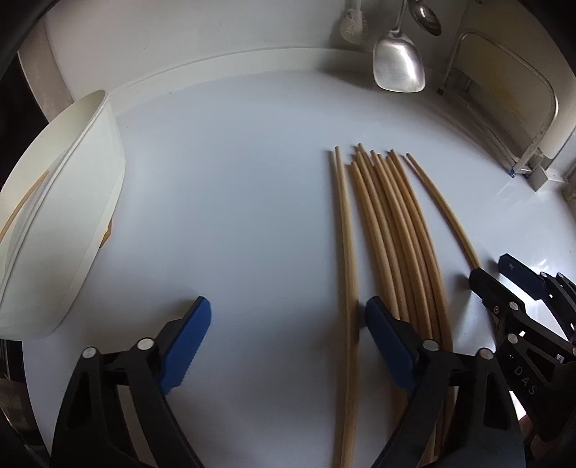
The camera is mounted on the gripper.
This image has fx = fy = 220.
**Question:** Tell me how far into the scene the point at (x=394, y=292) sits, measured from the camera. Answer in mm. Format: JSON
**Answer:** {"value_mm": 116}

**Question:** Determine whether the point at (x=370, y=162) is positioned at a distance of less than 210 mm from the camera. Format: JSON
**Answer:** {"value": true}

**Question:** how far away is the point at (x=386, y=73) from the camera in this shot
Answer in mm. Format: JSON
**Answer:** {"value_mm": 208}

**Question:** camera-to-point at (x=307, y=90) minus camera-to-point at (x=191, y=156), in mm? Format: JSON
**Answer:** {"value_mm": 55}

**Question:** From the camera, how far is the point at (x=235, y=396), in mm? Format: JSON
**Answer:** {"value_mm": 94}

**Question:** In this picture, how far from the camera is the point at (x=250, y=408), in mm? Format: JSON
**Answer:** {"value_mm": 91}

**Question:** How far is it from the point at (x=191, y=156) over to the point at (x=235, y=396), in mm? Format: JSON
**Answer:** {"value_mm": 185}

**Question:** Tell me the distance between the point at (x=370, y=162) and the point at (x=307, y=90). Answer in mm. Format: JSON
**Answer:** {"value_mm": 144}

